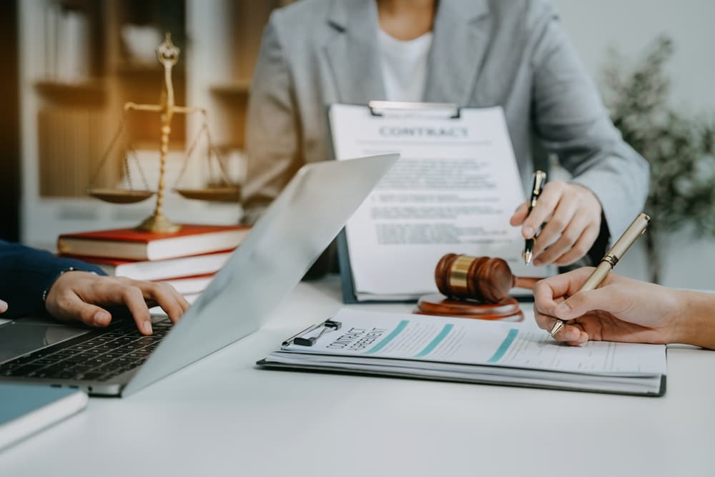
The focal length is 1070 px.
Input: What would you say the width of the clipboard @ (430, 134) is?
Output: ~0.241 metres
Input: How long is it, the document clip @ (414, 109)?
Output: ~0.102 metres
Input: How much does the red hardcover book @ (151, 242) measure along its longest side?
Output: ~0.193 metres
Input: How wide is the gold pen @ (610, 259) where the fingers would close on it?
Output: ~0.011 metres
